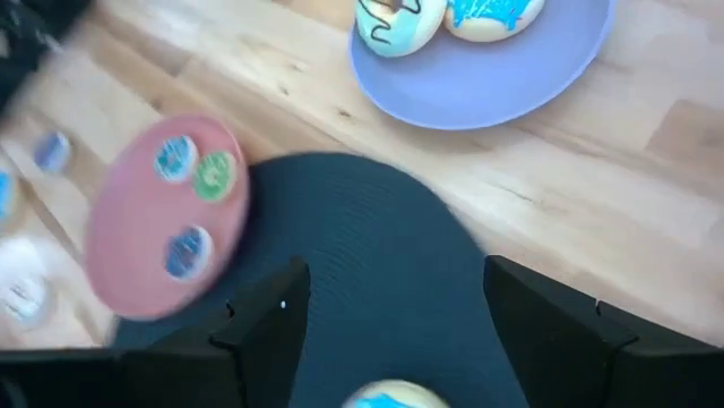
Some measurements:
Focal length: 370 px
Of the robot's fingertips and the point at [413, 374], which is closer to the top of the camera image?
the robot's fingertips
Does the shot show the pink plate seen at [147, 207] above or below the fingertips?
above
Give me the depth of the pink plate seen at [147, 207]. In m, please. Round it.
0.38 m
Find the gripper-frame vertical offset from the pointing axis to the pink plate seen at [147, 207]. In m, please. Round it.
0.08 m down
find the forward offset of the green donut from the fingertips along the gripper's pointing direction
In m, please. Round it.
0.23 m
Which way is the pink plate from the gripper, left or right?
left
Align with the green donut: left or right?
left
